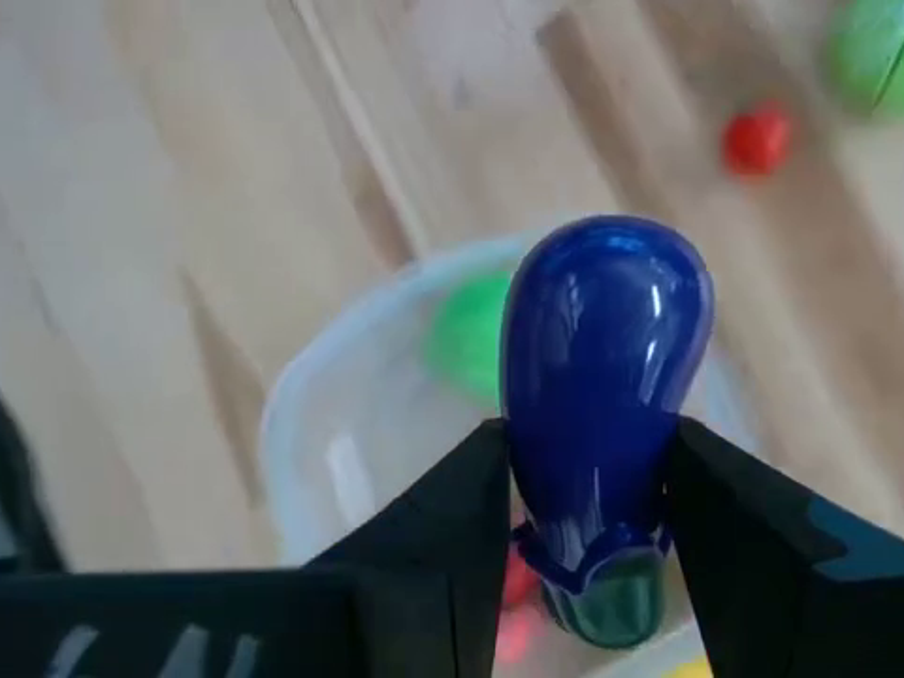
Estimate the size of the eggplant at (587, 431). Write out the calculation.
True span ≈ 6.7 cm
Edge pixels: (555, 617), (625, 217)
Span in the image = √((625 - 555)² + (617 - 217)²) = 406 px
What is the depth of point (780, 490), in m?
0.075
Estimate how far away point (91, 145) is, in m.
0.285
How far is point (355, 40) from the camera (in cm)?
26.8
